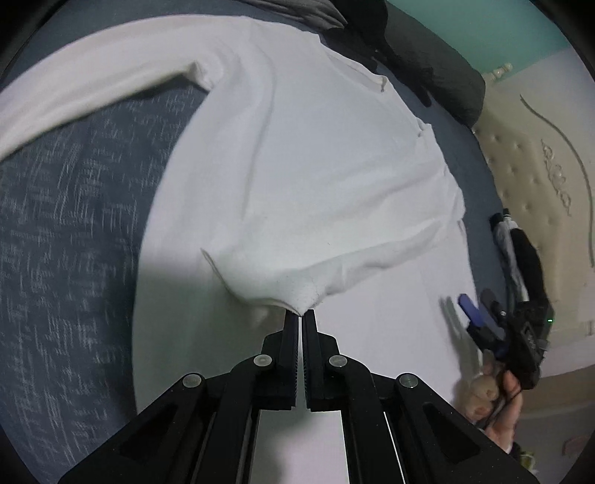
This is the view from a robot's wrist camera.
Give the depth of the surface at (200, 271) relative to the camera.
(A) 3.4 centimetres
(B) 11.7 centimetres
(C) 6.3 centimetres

(B) 11.7 centimetres

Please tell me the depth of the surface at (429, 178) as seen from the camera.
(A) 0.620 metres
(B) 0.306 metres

(B) 0.306 metres

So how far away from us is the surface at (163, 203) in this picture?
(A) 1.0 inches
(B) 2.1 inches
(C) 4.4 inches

(C) 4.4 inches

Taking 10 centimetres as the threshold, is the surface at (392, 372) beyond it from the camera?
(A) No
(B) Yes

(B) Yes

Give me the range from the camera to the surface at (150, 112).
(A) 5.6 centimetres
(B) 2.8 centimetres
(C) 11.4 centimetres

(C) 11.4 centimetres

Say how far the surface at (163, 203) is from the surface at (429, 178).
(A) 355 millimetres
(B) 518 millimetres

(A) 355 millimetres

